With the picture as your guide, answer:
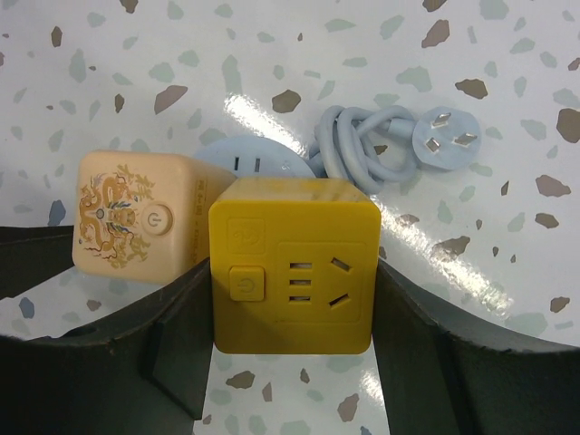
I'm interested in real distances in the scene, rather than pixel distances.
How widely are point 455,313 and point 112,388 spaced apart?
76 mm

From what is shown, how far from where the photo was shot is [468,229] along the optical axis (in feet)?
0.728

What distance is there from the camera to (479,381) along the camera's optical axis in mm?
56

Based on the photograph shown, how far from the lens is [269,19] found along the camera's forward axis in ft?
0.752

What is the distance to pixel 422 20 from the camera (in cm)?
21.9

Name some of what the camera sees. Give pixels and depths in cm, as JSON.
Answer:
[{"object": "three-pin connector", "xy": [444, 141], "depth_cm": 22.0}, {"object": "yellow cube", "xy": [294, 264], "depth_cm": 12.5}]

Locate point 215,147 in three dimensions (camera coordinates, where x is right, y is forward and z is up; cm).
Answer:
(-5.0, 21.8, 4.6)

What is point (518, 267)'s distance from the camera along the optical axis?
0.220 m

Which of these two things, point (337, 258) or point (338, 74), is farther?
point (338, 74)

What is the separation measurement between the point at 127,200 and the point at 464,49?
8.30 inches

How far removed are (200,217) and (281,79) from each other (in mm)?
121

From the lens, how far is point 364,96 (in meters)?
0.225

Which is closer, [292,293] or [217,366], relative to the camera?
[292,293]

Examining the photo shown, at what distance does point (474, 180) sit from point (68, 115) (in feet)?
0.909

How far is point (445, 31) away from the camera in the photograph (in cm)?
21.8

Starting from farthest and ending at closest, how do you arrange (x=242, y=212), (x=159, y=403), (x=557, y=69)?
1. (x=557, y=69)
2. (x=242, y=212)
3. (x=159, y=403)

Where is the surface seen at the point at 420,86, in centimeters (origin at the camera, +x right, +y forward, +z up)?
(7.7, 22.1, 8.5)

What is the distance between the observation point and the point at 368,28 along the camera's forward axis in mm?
223
